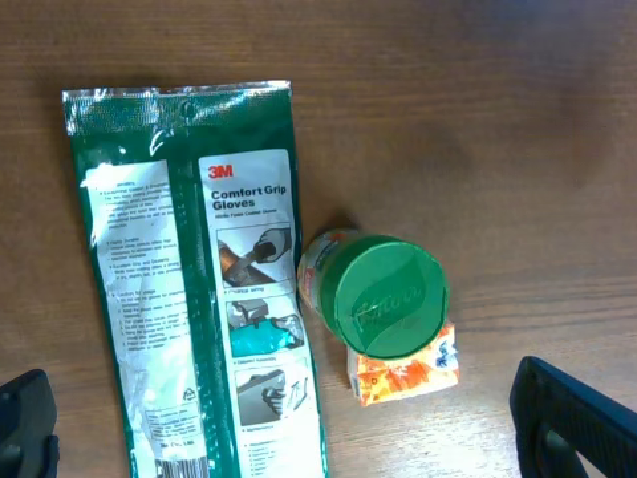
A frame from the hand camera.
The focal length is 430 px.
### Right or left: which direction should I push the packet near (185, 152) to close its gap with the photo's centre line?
right

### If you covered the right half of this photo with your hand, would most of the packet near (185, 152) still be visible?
yes

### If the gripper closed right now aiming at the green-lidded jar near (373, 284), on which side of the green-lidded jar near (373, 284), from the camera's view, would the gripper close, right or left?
left

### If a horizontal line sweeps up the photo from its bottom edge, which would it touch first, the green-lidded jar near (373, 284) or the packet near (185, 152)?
the green-lidded jar

